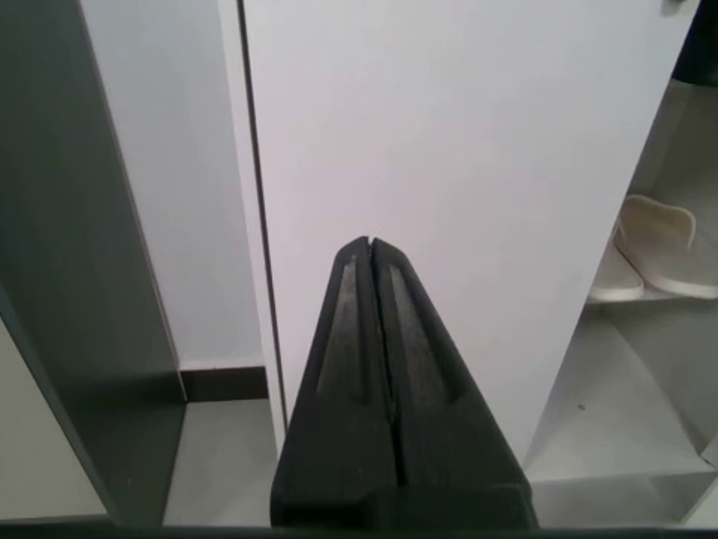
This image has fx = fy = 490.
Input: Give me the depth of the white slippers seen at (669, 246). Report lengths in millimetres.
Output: 518 millimetres
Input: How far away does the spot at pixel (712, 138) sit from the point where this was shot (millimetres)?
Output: 553 millimetres
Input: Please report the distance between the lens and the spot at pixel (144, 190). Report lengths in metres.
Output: 0.557 metres
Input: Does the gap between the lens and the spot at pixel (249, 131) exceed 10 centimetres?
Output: Yes
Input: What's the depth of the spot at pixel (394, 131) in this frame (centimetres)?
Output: 28.6 centimetres
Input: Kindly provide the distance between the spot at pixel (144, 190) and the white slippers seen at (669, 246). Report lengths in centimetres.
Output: 55.5 centimetres
